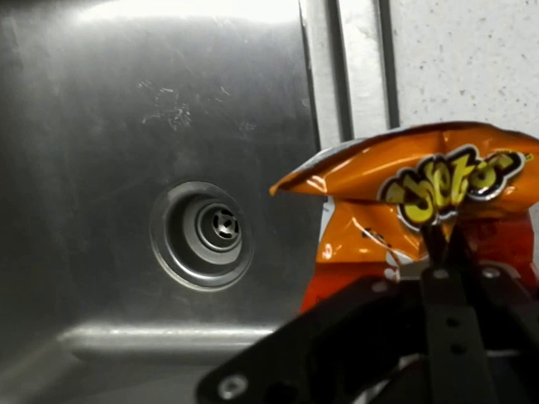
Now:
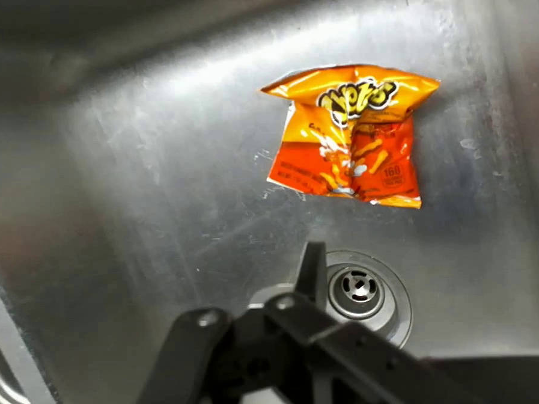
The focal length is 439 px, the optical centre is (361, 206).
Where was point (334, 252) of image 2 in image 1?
[196, 181]
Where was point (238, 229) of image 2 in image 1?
[118, 147]
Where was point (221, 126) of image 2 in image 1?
[115, 54]
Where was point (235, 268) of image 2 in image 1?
[112, 182]
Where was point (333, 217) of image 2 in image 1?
[198, 150]
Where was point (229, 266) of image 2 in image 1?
[107, 178]
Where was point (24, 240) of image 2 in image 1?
out of view
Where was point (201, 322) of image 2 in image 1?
on the gripper
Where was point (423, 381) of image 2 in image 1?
on the gripper
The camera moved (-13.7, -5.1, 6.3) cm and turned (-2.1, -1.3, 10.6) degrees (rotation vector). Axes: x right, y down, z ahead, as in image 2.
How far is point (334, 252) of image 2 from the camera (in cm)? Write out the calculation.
Match in image 1: (196, 181)
Lens distortion: small
With the camera's turn undone = (196, 181) rotated by (2.1, 1.3, -10.6) degrees = (204, 195)
Parallax in x = 204 - 334 = -130 px
Pixels from centre = 204 - 361 = -157 px
Depth = (focal length * move right - pixels from centre * move ahead) / parallax = (439 * (-13.7) - (-157) * 6.3) / (-130) = (-6014.3 - (-989.1)) / (-130) = -5025.2 / (-130) = 38.7 cm
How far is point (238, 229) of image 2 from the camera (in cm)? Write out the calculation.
Match in image 1: (118, 147)
Lens distortion: small
With the camera's turn undone = (118, 147) rotated by (2.1, 1.3, -10.6) degrees = (122, 176)
Parallax in x = 122 - 238 = -116 px
Pixels from centre = 122 - 361 = -239 px
Depth = (focal length * move right - pixels from centre * move ahead) / parallax = (439 * (-13.7) - (-239) * 6.3) / (-116) = (-6014.3 - (-1505.7)) / (-116) = -4508.6 / (-116) = 38.9 cm
